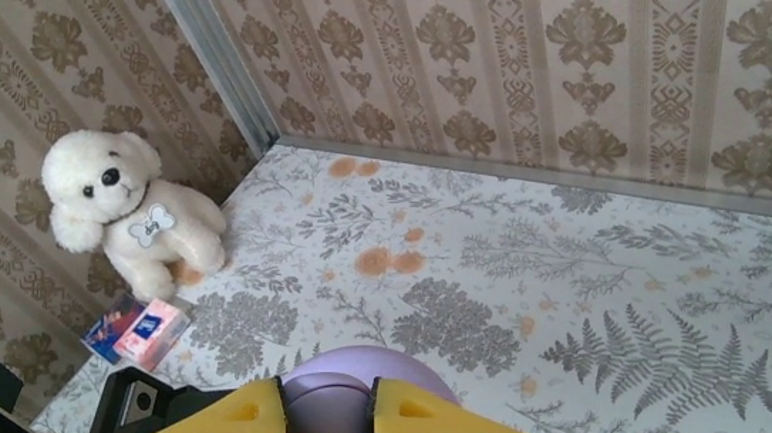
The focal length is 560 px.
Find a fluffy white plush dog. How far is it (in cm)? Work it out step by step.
Position in the image: (151, 222)
Endpoints: (52, 147), (176, 259)
Apparent span = √((176 - 52)² + (259 - 147)²) = 167 px
Real span ≈ 19.6 cm
Distance from the camera = focal length · real span / apparent span = 560 · 19.6 / 167 = 65.7 cm
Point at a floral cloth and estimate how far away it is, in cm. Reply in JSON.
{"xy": [593, 321], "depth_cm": 47.6}
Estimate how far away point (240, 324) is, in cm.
62.3
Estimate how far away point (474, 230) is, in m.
0.596
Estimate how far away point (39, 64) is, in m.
0.637
